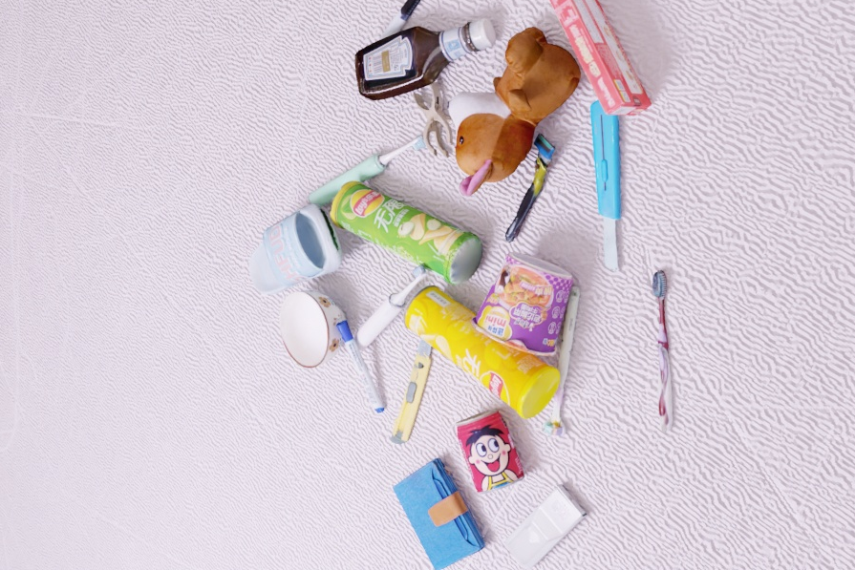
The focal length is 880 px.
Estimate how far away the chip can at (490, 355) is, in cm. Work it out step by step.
Edge pixels: (413, 296), (549, 401)
True size across the view ≈ 21.6 cm
Size in pixels = √((549 − 413)² + (401 − 296)²) = 172 px
Distance = focal length × true size ÷ size in pixels = 880 × 21.6 ÷ 172 = 110.5 cm
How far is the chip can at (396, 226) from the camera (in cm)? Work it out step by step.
Edge pixels: (335, 194), (478, 267)
True size across the view ≈ 21.5 cm
Size in pixels = √((478 − 335)² + (267 − 194)²) = 161 px
Distance = focal length × true size ÷ size in pixels = 880 × 21.5 ÷ 161 = 117.5 cm
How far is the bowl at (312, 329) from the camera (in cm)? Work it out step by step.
Edge pixels: (312, 291), (312, 367)
True size across the view ≈ 11.2 cm
Size in pixels = 367 − 291 = 76 px
Distance = focal length × true size ÷ size in pixels = 880 × 11.2 ÷ 76 = 129.7 cm
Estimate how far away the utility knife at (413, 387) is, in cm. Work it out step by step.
Edge pixels: (428, 344), (399, 443)
True size across the view ≈ 14.5 cm
Size in pixels = √((428 − 399)² + (443 − 344)²) = 103 px
Distance = focal length × true size ÷ size in pixels = 880 × 14.5 ÷ 103 = 123.9 cm
